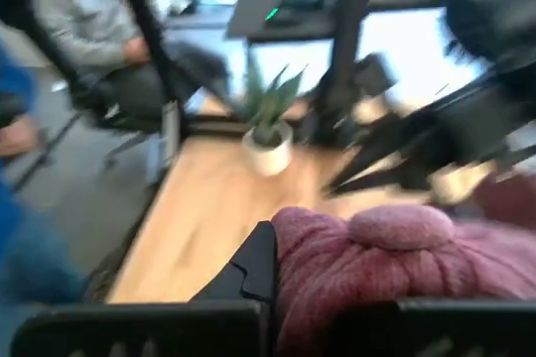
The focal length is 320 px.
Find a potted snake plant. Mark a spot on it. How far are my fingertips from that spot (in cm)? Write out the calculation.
Where the fingertips would meet: at (279, 234), depth ≈ 10.9 cm
Potted snake plant: at (269, 99), depth ≈ 62.5 cm
Forward = object depth - fingertip depth = 62.5 - 10.9 = 51.6 cm
Right of the fingertips ≈ 3.1 cm
Down from the fingertips ≈ -17.3 cm
Distance = √(forward² + right² + down²) = √(51.6² + 3.1² + (-17.3)²) = 54.5 cm
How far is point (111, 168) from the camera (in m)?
2.226
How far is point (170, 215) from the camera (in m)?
0.716
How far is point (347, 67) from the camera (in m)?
0.588
